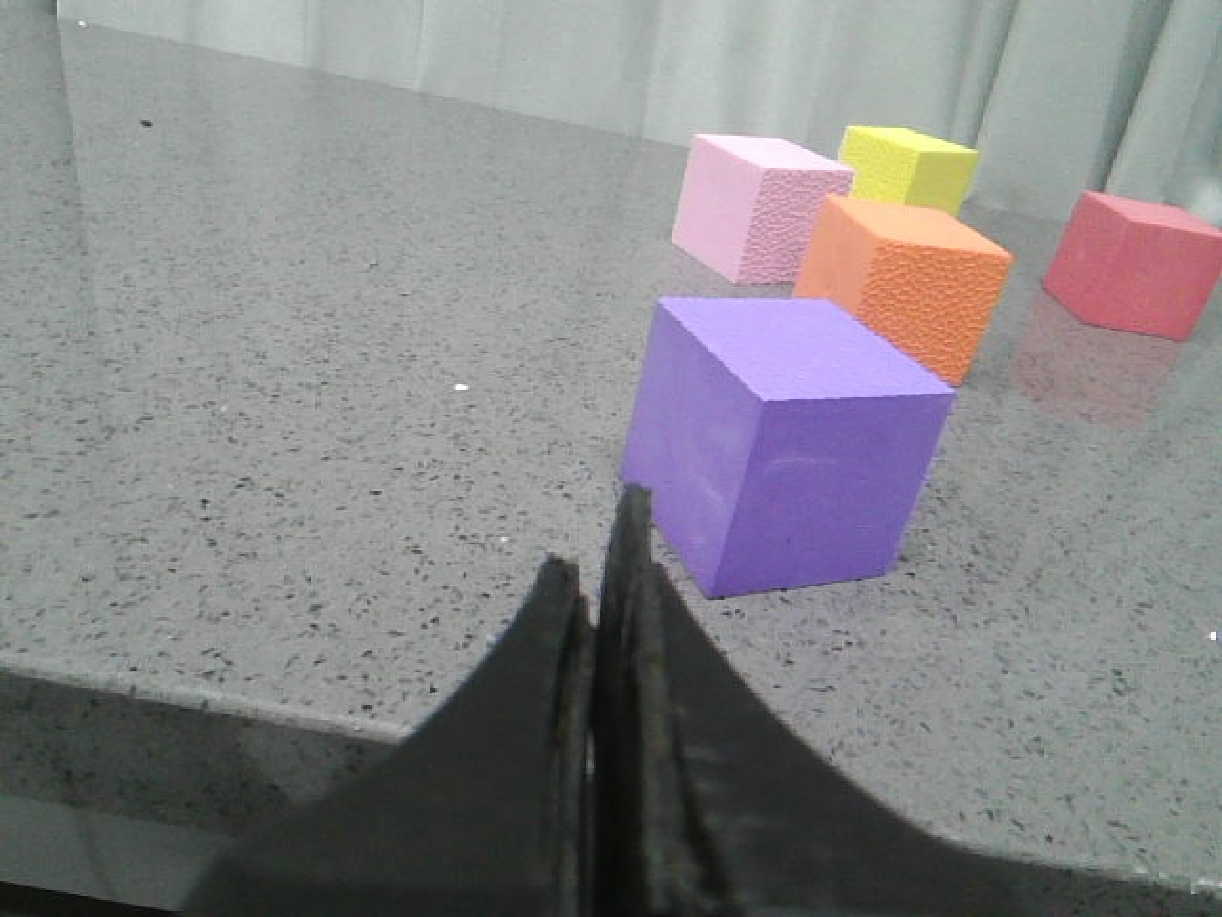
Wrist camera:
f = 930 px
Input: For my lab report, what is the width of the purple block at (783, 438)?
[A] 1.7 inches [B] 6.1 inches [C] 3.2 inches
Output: [C] 3.2 inches
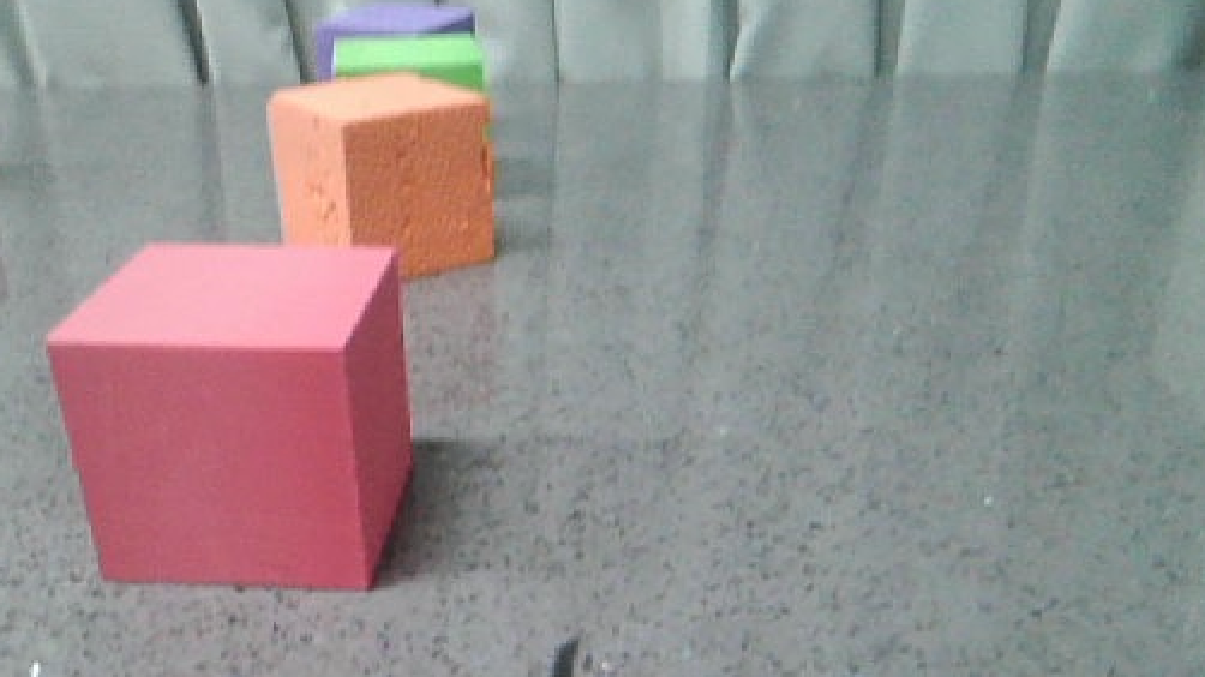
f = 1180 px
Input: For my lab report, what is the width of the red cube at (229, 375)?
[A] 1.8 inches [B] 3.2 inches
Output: [B] 3.2 inches
